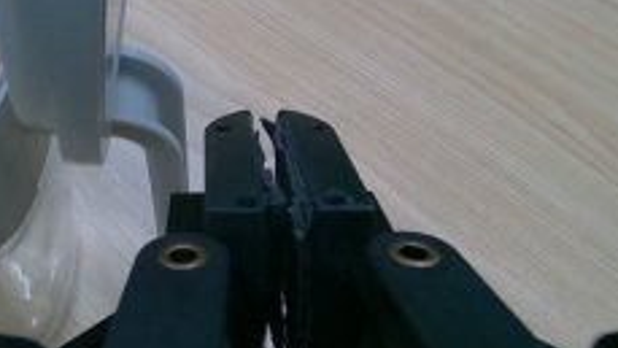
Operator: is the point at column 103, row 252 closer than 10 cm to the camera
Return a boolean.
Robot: false
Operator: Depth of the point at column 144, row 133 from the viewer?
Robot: The depth is 11.9 cm.
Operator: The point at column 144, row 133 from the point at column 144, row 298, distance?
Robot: I'd say 6.3 cm.
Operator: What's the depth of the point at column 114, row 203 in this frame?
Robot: Around 20.7 cm.
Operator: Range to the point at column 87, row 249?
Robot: Close to 19.5 cm.
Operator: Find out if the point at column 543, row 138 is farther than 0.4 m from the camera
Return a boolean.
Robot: false
